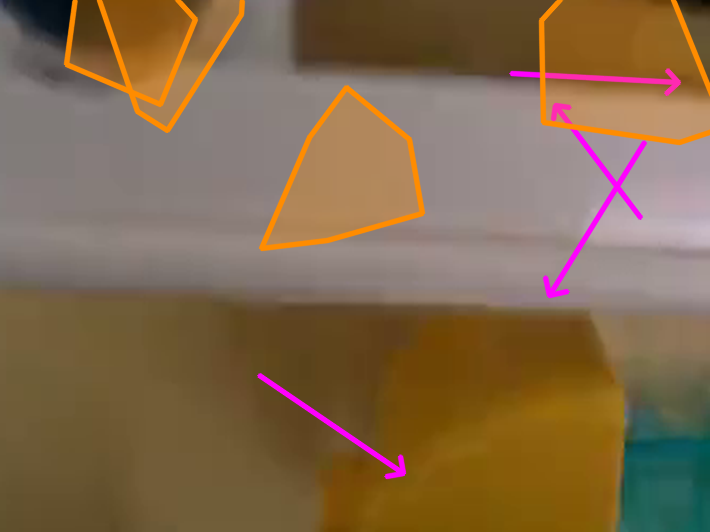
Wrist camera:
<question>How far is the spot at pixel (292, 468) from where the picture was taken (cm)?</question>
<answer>11.5 cm</answer>
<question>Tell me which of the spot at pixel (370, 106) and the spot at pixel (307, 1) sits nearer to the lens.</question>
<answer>The spot at pixel (370, 106)</answer>
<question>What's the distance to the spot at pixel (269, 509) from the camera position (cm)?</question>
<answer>11.7 cm</answer>
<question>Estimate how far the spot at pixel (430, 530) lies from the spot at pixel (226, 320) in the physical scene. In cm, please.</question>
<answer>5.4 cm</answer>
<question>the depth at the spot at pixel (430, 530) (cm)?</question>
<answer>6.1 cm</answer>
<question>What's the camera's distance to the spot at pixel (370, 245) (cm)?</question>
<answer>6.3 cm</answer>
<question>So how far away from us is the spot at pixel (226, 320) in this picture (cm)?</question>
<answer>10.9 cm</answer>
